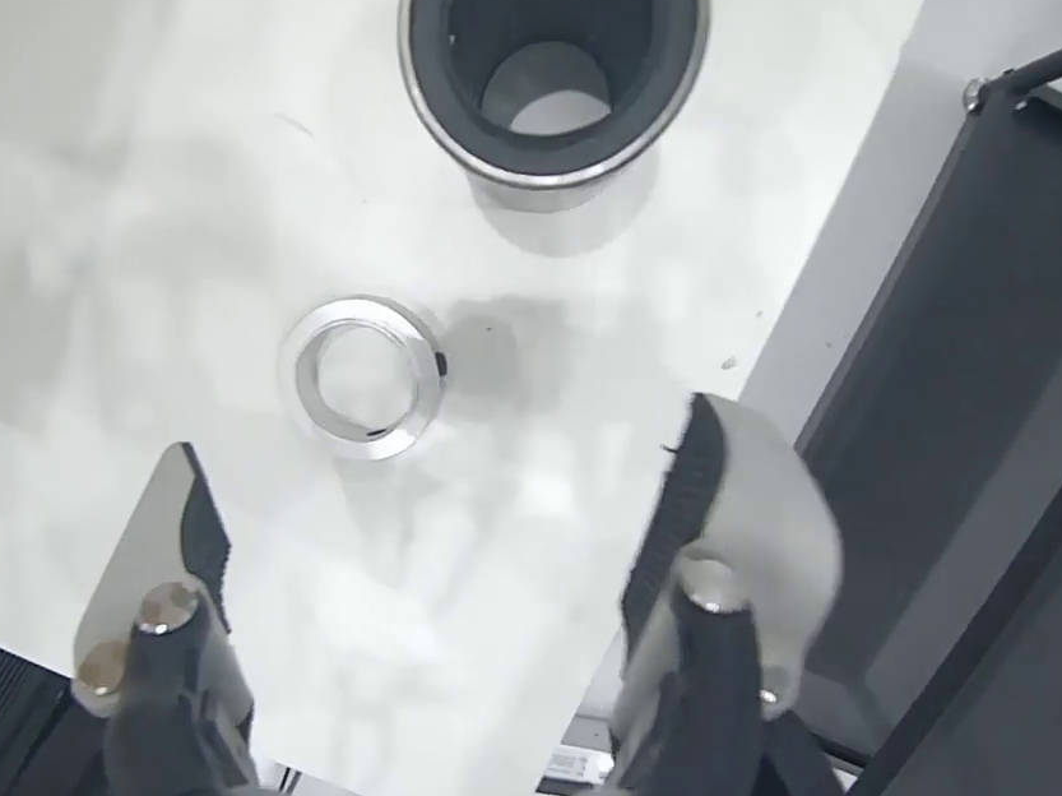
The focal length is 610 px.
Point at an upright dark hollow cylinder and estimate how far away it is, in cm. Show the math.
Pixel: (454, 40)
Opposite edges: (406, 15), (708, 28)
Apparent size = √((708 − 406)² + (28 − 15)²) = 302 px
True size ≈ 4.9 cm
Distance from the camera = focal length × true size ÷ apparent size = 610 × 4.9 ÷ 302 = 9.9 cm
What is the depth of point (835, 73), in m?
0.15
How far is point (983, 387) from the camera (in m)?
0.66
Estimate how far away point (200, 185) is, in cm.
18.1
